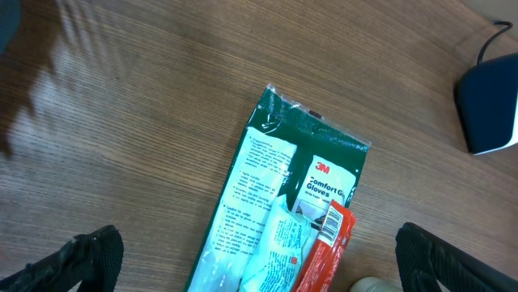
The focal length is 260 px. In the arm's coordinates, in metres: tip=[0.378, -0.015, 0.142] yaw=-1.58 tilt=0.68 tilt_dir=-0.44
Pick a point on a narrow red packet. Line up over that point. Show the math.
Narrow red packet: at (329, 242)
Going straight down, the gripper lands at: (205, 208)
Gap right in the picture ≈ 0.098 m
Gap up in the picture ≈ -0.027 m
Picture right, in the arm's axes = (cos(yaw), sin(yaw)) = (cos(-1.58), sin(-1.58)) = (-0.009, -1.000)
Picture up, in the arm's axes = (-sin(yaw), cos(yaw)) = (1.000, -0.009)
Move = gap right · picture right + gap up · picture up = 0.098 · (-0.009, -1.000) + (-0.027) · (1.000, -0.009) = (-0.028, -0.098) m
Goal = tip + move = (0.378, -0.015) + (-0.028, -0.098) = (0.350, -0.113) m
Length of the move = √((-0.028)² + (-0.098)²) = 0.102 m
Already lined up (within 0.02 m)? 0.102 ≥ 0.02, so no
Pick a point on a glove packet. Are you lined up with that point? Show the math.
Glove packet: at (249, 180)
Going straight down, the gripper lands at: (205, 208)
Gap right in the picture ≈ 0.038 m
Gap up in the picture ≈ 0.025 m
Picture right, in the arm's axes = (cos(yaw), sin(yaw)) = (cos(-1.58), sin(-1.58)) = (-0.009, -1.000)
Picture up, in the arm's axes = (-sin(yaw), cos(yaw)) = (1.000, -0.009)
Move = gap right · picture right + gap up · picture up = 0.038 · (-0.009, -1.000) + 0.025 · (1.000, -0.009) = (0.025, -0.038) m
Goal = tip + move = (0.378, -0.015) + (0.025, -0.038) = (0.403, -0.053) m
Length of the move = √(0.025² + (-0.038)²) = 0.045 m
Lined up (within 0.02 m)? 0.045 ≥ 0.02, so no
